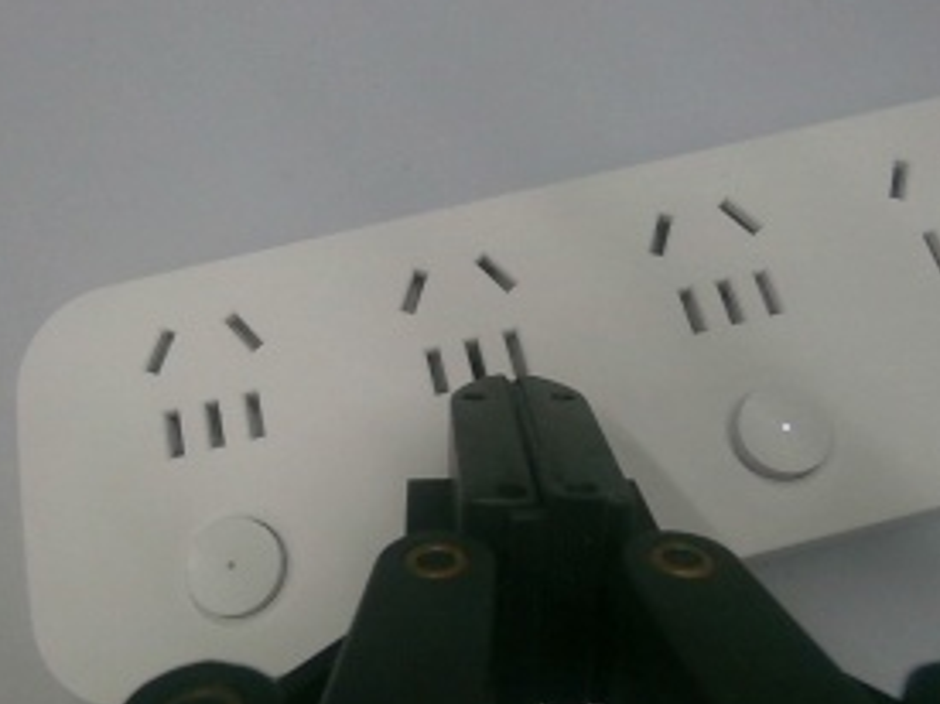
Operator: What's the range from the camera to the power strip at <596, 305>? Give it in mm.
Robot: 117
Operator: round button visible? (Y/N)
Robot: Y
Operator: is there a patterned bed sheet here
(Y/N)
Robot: N
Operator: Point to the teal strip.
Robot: not in the image
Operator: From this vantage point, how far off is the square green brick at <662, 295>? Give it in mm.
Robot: can't see any square green brick
